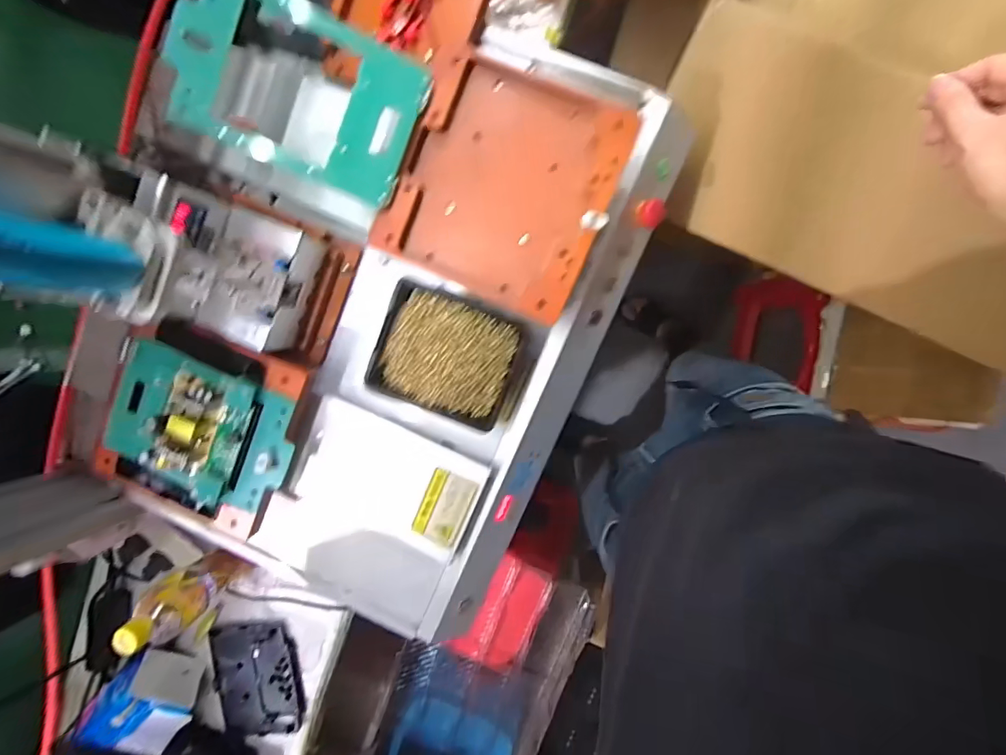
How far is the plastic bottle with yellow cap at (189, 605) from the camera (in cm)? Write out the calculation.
Edge pixels: (112, 650), (251, 567)
True size ≈ 21.7 cm
Size in the image = √((251 - 112)² + (650 - 567)²) = 162 px
Focal length ≈ 460 px
Distance from the camera = focal length · true size / size in the image = 460 · 21.7 / 162 = 61.6 cm
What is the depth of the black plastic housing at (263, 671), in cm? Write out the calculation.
Edge pixels: (257, 620), (257, 736)
True size ≈ 18.9 cm
Size in the image = 736 - 620 = 116 px
Distance from the camera = focal length · true size / size in the image = 460 · 18.9 / 116 = 74.9 cm
